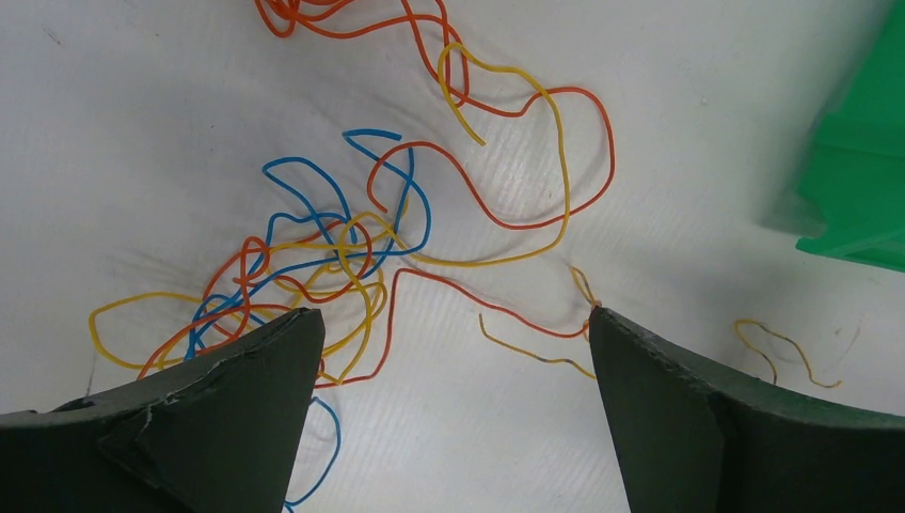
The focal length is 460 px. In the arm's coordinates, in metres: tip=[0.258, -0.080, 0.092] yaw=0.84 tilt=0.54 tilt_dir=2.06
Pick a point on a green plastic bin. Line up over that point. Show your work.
Green plastic bin: pixel (853, 181)
Spot straight below the gripper: (419, 241)
Error right in the image ≈ 0.198 m
Error up in the image ≈ 0.029 m
Image right, in the arm's axes = (cos(yaw), sin(yaw)) = (cos(0.84), sin(0.84)) = (0.667, 0.745)
Image up, in the arm's axes = (-sin(yaw), cos(yaw)) = (-0.745, 0.667)
Move = error right × image right + error up × image up = 0.198 × (0.667, 0.745) + 0.029 × (-0.745, 0.667) = (0.110, 0.167) m
New position = tip + move = (0.258, -0.080) + (0.110, 0.167) = (0.368, 0.087) m
Distance to move = √(0.110² + 0.167²) = 0.200 m
Already lined up (within 0.02 m)? 0.200 ≥ 0.02, so no
